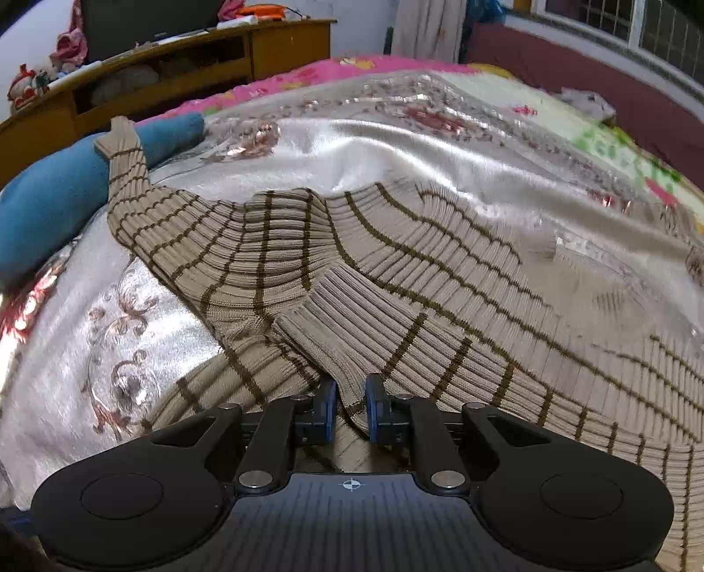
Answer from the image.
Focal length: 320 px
Q: For this image, determine the depth of the point at (321, 179). Round it.
A: 28 centimetres
Q: Which of the two, the point at (522, 141) or the point at (109, 373), is further from the camera?
A: the point at (522, 141)
Q: I want to know how far the point at (421, 435) is from the camera. Round it.
A: 7 centimetres
Q: At what distance from the camera does the point at (535, 217) appear? Round it.
A: 28 centimetres
Q: At what distance from the camera does the point at (203, 368) appear? Round it.
A: 14 centimetres
